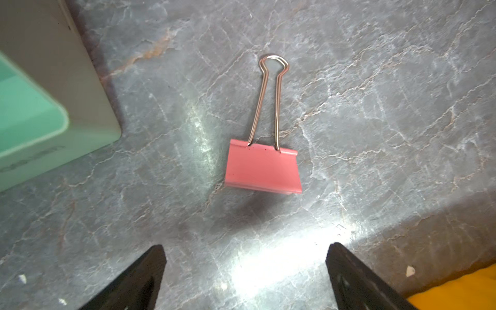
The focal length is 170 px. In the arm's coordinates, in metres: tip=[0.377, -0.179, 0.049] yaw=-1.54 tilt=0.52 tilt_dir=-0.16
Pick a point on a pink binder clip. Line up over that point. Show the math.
Pink binder clip: at (263, 169)
Spot straight below the gripper: (241, 226)
Gap right in the picture ≈ 0.014 m
Gap up in the picture ≈ 0.042 m
Picture right, in the arm's axes = (cos(yaw), sin(yaw)) = (cos(-1.54), sin(-1.54)) = (0.031, -1.000)
Picture up, in the arm's axes = (-sin(yaw), cos(yaw)) = (1.000, 0.031)
Move = gap right × picture right + gap up × picture up = 0.014 × (0.031, -1.000) + 0.042 × (1.000, 0.031) = (0.042, -0.013) m
New position = tip + move = (0.377, -0.179) + (0.042, -0.013) = (0.419, -0.192) m
Distance to move = √(0.042² + (-0.013)²) = 0.044 m
Lined up already (within 0.02 m)? 0.044 ≥ 0.02, so no
